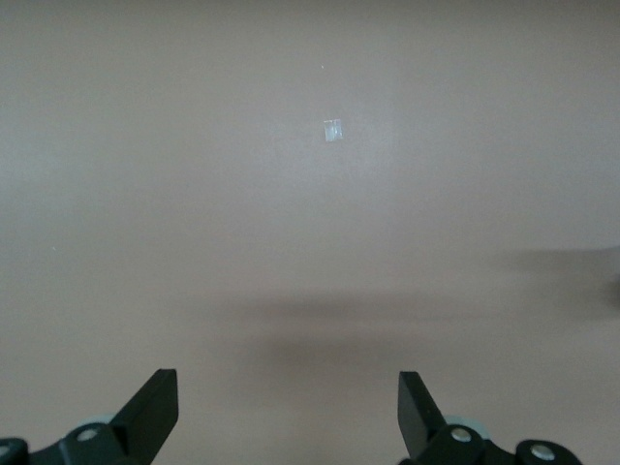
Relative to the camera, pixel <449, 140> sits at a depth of 54 cm.
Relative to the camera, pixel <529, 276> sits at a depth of 55 cm.
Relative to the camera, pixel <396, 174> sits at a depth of 55 cm.
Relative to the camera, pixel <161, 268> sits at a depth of 58 cm.
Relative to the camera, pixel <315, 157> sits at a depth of 55 cm.
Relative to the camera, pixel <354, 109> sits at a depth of 54 cm.
